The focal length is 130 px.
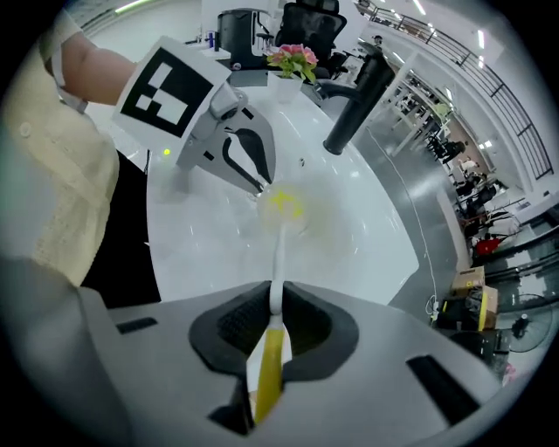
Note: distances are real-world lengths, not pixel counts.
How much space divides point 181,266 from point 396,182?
181.7 centimetres

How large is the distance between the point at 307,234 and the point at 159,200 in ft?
0.733

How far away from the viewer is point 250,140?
0.158m

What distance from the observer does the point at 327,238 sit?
18.8 centimetres

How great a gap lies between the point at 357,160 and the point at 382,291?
0.835 ft

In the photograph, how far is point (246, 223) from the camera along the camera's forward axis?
0.575 ft

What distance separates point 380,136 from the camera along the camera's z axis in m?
1.443

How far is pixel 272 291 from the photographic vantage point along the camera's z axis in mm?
98

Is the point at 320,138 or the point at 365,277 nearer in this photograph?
the point at 365,277

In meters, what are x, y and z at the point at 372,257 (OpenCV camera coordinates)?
(0.154, 0.062, 0.186)

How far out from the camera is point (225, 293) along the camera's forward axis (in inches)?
3.09

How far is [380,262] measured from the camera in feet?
0.601

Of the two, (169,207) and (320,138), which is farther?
(320,138)

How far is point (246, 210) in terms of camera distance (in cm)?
18.2

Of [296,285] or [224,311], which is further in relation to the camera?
[296,285]

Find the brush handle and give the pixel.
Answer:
(272, 336)

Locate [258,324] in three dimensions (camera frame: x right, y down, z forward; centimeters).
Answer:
(-1.5, 7.8, 8.2)

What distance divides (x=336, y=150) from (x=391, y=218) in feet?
0.567
